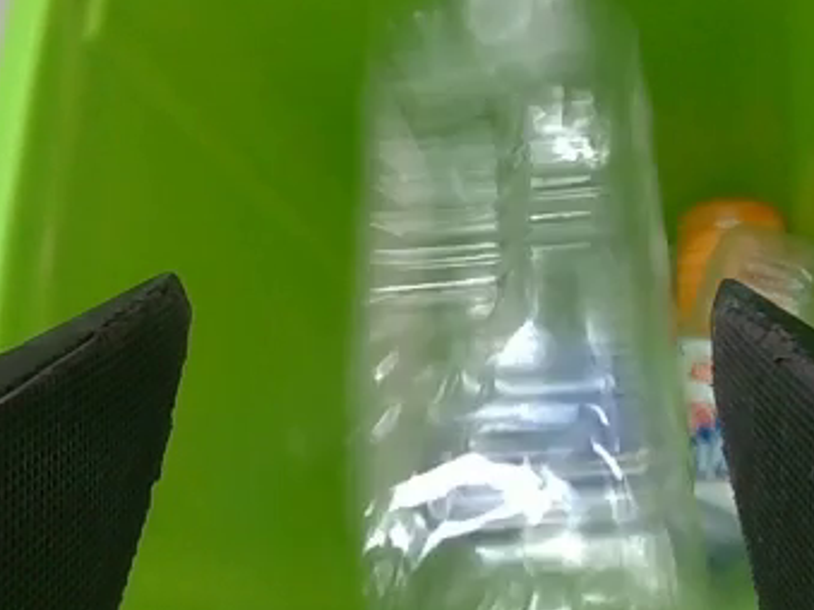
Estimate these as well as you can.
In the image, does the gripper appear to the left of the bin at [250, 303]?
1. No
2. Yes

1.

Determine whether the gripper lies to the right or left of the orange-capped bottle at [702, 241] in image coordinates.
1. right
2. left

2.

